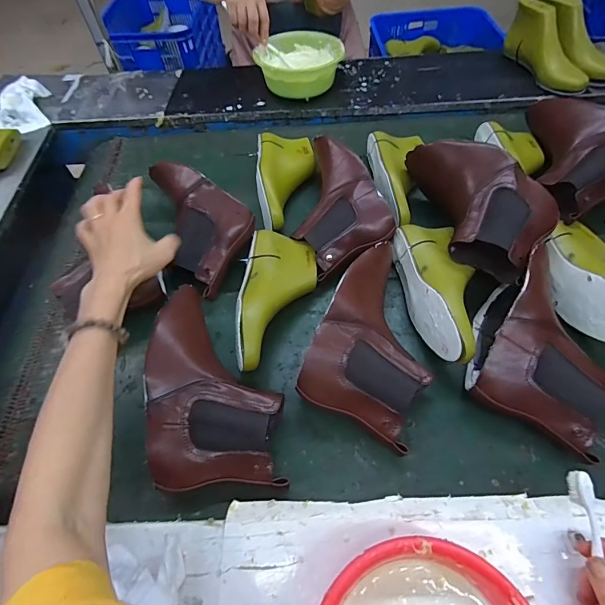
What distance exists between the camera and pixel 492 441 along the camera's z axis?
1.536ft

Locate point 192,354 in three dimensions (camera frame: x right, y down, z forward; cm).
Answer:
(-13.8, 6.6, 47.5)

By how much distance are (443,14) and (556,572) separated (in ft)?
5.63

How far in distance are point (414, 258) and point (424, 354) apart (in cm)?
14.1

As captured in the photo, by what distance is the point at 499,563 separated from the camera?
37.7 centimetres

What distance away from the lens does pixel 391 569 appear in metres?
0.35

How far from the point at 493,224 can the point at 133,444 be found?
568mm

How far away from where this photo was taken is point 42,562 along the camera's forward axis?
0.25m

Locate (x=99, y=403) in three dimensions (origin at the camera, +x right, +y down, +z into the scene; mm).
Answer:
(-182, 91, 340)

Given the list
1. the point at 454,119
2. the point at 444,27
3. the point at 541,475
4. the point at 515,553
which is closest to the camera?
the point at 515,553

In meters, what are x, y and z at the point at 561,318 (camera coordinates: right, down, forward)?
(0.376, 0.023, 0.544)

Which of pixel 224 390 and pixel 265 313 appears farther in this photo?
pixel 265 313

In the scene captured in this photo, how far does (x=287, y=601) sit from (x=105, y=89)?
1075 millimetres

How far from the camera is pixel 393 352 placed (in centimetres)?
47.7

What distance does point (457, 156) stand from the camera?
0.58 meters

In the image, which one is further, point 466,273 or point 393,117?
point 393,117

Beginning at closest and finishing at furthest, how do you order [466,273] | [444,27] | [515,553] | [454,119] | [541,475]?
[515,553], [541,475], [466,273], [454,119], [444,27]

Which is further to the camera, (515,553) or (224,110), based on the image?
(224,110)

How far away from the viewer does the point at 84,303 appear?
1.313 ft

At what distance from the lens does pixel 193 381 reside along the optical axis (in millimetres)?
455

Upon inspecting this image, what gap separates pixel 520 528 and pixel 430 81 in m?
0.87

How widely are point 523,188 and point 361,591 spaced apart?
1.756 ft

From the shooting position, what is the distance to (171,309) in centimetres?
49.2
